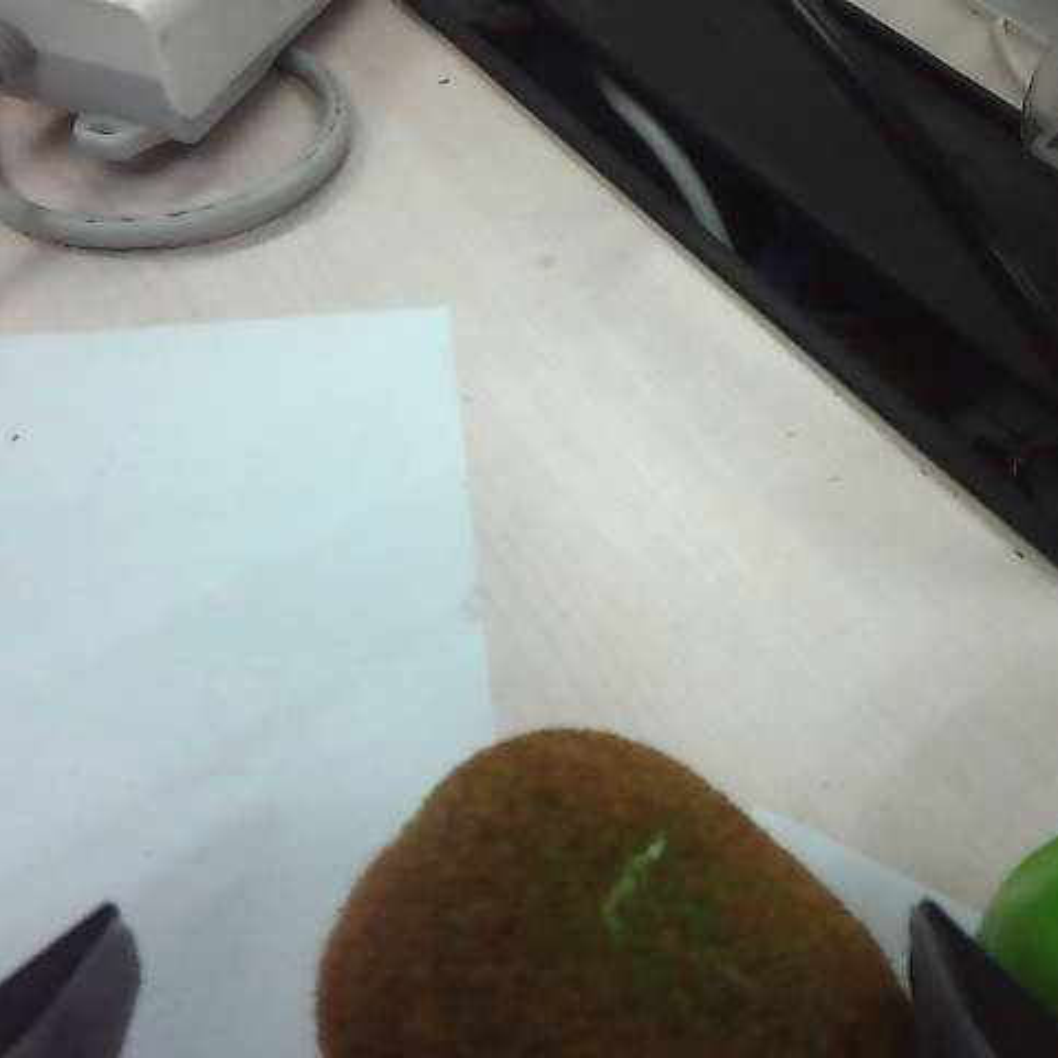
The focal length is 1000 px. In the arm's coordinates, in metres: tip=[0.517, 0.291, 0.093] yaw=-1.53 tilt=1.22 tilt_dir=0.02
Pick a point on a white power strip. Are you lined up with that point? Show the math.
White power strip: at (164, 67)
Going straight down, the gripper lands at: (516, 915)
Error right in the image: about -0.089 m
Error up in the image: about 0.176 m
Image right, in the arm's axes = (cos(yaw), sin(yaw)) = (cos(-1.53), sin(-1.53)) = (0.041, -0.999)
Image up, in the arm's axes = (-sin(yaw), cos(yaw)) = (0.999, 0.041)
Move = error right * image right + error up * image up = -0.089 * (0.041, -0.999) + 0.176 * (0.999, 0.041) = (0.172, 0.096) m
Goal = tip + move = (0.517, 0.291) + (0.172, 0.096) = (0.689, 0.387) m
Distance to move = sqrt(0.172^2 + 0.096^2) = 0.197 m
Lined up (within 0.02 m)? 0.197 >= 0.02, so no
